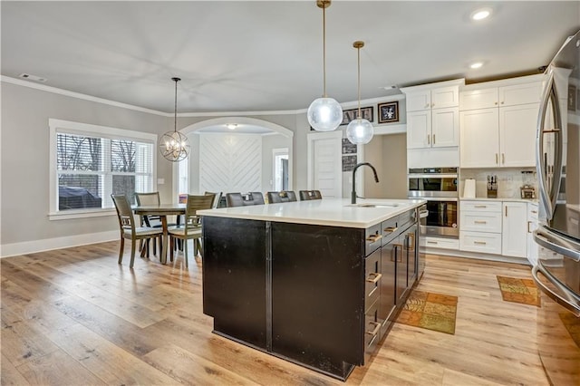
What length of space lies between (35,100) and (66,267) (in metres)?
2.65

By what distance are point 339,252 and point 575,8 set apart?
3010 mm

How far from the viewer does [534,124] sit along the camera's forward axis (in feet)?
12.9

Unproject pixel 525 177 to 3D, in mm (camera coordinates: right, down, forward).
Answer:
(3263, -220, 4266)

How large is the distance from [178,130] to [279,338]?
219 inches

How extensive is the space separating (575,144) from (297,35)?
98.4 inches

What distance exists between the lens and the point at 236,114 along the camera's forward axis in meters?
6.41

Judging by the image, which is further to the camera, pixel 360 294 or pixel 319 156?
pixel 319 156

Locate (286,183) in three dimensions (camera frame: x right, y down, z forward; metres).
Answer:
(-0.09, -0.28, 8.95)

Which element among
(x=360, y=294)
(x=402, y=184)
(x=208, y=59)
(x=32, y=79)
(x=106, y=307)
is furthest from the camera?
(x=402, y=184)

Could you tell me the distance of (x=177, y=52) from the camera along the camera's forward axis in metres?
3.45

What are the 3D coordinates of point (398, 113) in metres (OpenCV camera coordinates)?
(1.80, -1.32, 5.12)

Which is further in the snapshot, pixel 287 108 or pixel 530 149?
pixel 287 108

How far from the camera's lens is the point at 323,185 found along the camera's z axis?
5980 mm

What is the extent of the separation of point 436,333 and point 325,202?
1503mm

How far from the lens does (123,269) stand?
144 inches

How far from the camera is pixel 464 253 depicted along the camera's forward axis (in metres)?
4.29

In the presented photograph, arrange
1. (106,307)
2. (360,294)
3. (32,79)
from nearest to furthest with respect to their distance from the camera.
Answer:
(360,294)
(106,307)
(32,79)

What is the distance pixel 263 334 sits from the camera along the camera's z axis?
1.88 metres

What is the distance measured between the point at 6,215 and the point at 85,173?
1.23 metres

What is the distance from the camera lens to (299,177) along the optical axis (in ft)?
20.6

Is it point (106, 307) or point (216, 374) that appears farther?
point (106, 307)

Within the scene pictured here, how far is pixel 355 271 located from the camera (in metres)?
1.55
